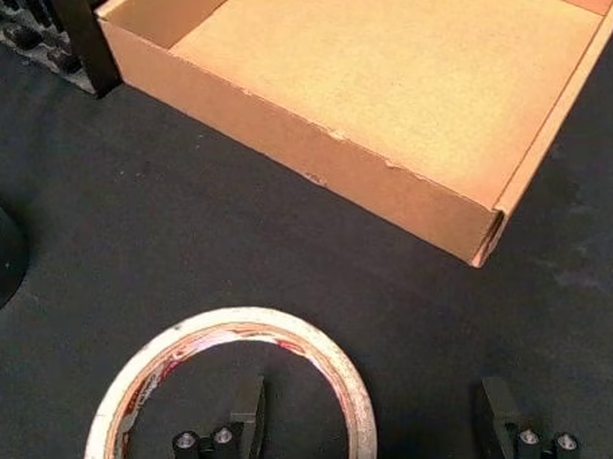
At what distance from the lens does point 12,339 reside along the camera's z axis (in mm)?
203

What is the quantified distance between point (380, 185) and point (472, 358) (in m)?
0.074

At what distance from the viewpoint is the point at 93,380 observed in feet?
0.635

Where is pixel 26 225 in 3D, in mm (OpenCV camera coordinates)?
(-116, -2, 230)

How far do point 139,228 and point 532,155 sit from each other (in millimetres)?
160

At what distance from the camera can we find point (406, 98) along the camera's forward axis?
0.856 ft

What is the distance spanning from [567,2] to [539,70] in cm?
6.7

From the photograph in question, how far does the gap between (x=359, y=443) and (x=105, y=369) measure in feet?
0.308

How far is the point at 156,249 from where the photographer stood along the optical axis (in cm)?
22.2

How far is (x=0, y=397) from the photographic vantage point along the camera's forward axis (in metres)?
0.192

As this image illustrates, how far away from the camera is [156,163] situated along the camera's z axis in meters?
0.246

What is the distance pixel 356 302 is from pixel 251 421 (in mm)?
64

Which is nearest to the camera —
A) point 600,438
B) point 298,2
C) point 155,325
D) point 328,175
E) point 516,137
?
point 600,438

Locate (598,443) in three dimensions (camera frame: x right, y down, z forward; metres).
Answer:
(0.100, 0.074, 0.172)

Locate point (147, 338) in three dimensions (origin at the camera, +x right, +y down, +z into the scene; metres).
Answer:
(-0.058, 0.040, 0.201)

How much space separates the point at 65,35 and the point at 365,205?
15.3 cm

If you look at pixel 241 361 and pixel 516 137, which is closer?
pixel 241 361

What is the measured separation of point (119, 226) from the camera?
0.228m

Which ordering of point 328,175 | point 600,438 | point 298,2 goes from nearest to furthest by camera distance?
point 600,438 < point 328,175 < point 298,2

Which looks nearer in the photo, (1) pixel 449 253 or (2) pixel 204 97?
(1) pixel 449 253

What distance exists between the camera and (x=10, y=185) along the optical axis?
0.243m

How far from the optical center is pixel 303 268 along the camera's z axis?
0.214 meters

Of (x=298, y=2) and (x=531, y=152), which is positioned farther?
(x=298, y=2)
